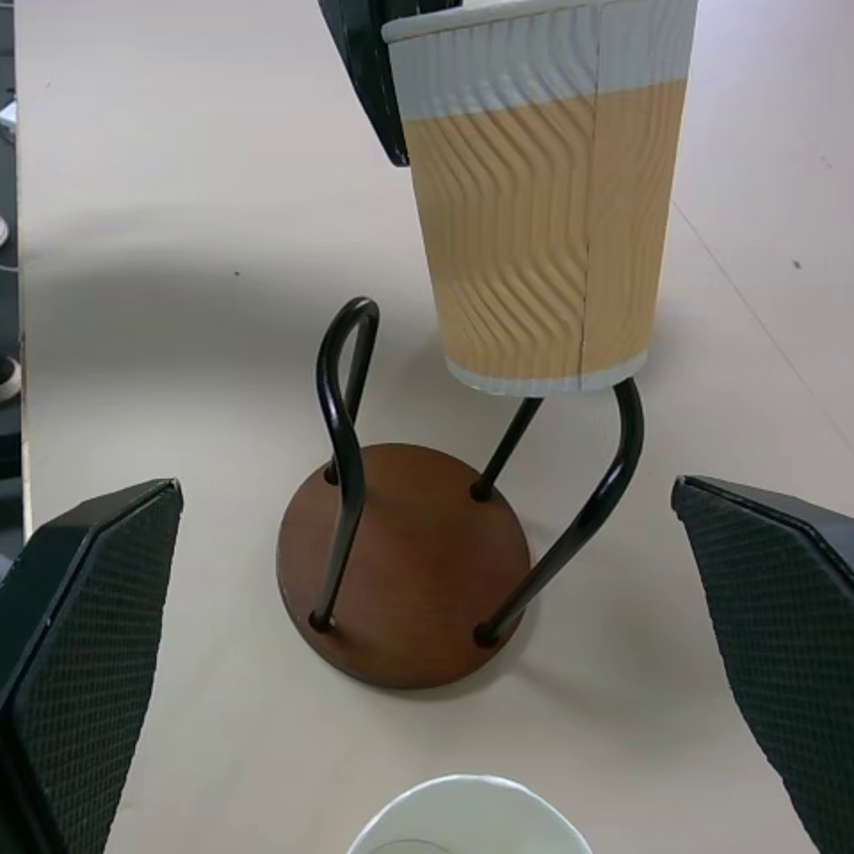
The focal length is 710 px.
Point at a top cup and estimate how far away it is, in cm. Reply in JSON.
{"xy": [543, 105], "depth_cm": 14.2}
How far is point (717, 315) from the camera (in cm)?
40.2
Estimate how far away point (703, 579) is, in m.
0.097
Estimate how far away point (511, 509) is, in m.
0.308
